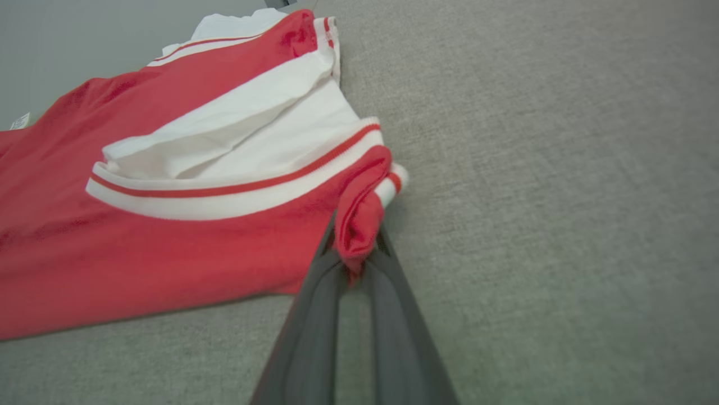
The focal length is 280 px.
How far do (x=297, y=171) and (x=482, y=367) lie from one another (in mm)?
93

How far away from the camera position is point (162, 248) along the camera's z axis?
0.118 m

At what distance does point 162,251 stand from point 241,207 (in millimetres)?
42

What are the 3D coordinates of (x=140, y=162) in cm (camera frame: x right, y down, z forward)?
(-11.0, -1.8, 13.4)

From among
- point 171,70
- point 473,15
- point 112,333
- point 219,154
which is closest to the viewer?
point 112,333

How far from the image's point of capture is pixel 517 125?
4.52 inches

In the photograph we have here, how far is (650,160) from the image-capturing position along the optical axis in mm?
94

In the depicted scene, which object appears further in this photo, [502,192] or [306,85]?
[306,85]

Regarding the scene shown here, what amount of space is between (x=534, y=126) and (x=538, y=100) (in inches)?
0.65

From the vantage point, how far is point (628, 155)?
3.81 inches

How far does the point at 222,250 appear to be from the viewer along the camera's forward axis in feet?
0.365

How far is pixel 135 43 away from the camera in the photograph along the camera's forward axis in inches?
23.85

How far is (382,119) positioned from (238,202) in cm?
7.7

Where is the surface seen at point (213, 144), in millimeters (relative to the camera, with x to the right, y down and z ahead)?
(-74, -28, 139)

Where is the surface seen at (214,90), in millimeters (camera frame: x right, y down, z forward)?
(-96, -72, 180)

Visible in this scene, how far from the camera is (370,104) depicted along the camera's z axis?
14.2 centimetres

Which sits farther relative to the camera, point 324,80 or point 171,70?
point 171,70

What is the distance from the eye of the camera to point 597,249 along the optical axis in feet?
0.276

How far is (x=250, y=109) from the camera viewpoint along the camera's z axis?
142mm

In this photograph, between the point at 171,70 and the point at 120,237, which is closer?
the point at 120,237

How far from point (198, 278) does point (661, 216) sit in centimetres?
16.6

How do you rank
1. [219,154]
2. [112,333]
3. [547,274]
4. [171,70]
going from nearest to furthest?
[547,274]
[112,333]
[219,154]
[171,70]

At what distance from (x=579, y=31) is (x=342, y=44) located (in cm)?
13.9
